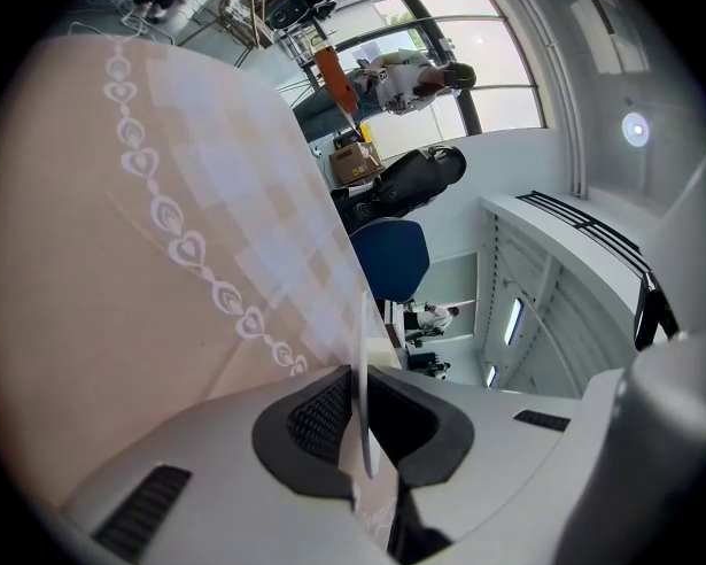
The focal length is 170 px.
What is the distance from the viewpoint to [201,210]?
6.5 cm

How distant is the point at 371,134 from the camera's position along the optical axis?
8.287ft

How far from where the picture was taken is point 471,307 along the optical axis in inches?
164.40

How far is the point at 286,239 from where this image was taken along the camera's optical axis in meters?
0.12

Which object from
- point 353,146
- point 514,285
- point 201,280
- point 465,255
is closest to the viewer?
point 201,280

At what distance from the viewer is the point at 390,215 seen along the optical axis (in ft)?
2.89

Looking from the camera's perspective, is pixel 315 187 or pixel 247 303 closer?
pixel 247 303

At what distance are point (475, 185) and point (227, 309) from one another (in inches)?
152.71

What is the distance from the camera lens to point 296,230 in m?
0.14

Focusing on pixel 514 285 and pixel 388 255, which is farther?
pixel 514 285

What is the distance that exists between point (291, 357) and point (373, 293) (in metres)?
0.84

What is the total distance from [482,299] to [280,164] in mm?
5133

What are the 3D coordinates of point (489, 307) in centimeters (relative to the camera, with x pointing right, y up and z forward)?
(368.3, -67.2, 393.7)

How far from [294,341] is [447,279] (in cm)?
441.0

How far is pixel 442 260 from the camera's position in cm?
359.8

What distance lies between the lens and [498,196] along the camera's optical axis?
237.4cm

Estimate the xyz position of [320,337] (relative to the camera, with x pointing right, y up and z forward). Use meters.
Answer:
(-0.026, -0.045, 0.138)
